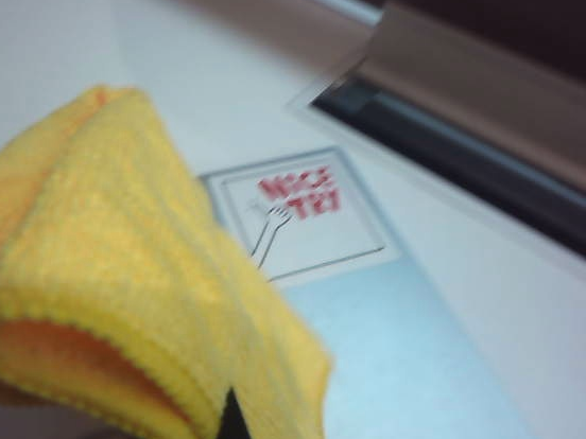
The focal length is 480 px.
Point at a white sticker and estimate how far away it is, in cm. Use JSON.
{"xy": [294, 216], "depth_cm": 29.0}
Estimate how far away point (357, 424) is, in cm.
21.9
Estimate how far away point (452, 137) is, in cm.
37.3
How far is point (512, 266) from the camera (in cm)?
30.3
